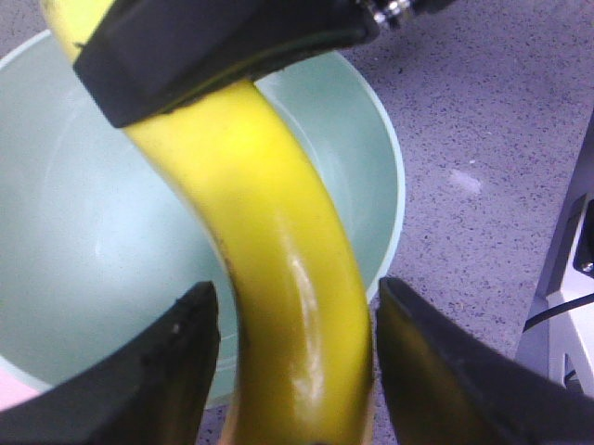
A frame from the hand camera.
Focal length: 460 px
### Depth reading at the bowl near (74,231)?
24.0 centimeters

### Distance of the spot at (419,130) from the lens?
34.1 centimeters

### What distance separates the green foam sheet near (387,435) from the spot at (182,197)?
Not in view

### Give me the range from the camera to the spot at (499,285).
29.4 centimeters

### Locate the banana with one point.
(277,279)

